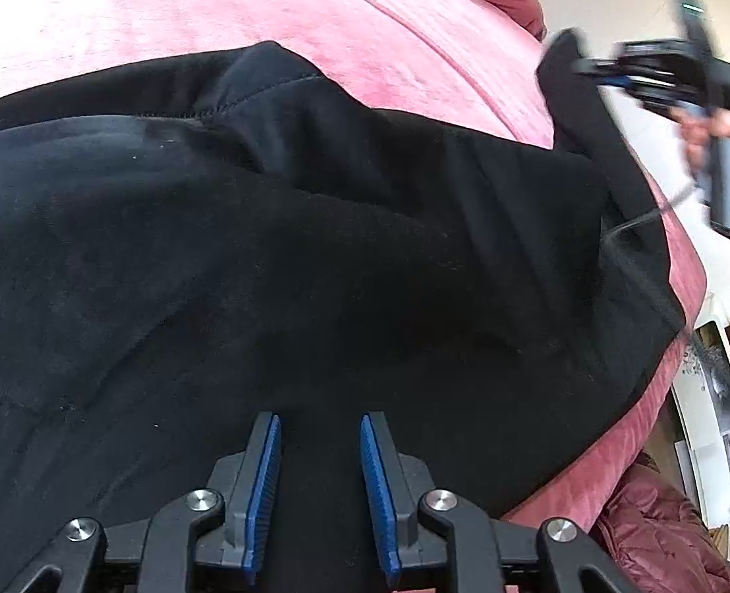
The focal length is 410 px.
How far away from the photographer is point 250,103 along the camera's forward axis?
0.513 feet

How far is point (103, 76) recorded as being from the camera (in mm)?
134

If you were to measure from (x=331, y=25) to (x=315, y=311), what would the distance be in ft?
0.874

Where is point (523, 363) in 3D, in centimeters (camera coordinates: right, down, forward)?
(8.2, 3.3, 19.4)

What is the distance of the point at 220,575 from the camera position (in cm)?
5.8

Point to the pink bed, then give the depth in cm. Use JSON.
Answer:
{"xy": [196, 6], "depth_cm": 21.0}

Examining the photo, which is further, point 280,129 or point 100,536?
point 280,129

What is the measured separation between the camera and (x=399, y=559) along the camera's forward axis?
0.210ft

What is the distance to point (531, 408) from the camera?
17.9cm

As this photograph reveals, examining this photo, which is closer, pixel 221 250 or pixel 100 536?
pixel 100 536

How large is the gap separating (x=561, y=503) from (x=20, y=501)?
0.237 m

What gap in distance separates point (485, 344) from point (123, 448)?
15.6 cm

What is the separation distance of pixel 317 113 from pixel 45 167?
0.371 ft

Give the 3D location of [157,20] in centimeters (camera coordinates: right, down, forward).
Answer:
(-12.3, -17.6, 18.5)

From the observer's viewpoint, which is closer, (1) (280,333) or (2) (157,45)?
(1) (280,333)

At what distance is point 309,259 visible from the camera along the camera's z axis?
136 millimetres

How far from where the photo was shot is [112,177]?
0.109 meters

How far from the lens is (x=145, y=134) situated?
0.125 m
